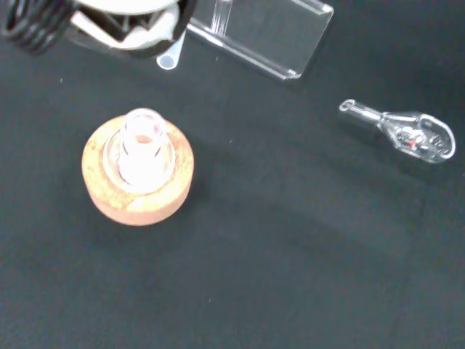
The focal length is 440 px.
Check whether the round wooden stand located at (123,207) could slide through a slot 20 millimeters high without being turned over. No.
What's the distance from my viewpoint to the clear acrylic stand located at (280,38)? About 425 millimeters.
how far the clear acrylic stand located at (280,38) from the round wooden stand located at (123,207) About 228 millimeters.
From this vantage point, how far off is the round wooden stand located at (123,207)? About 307 millimeters.
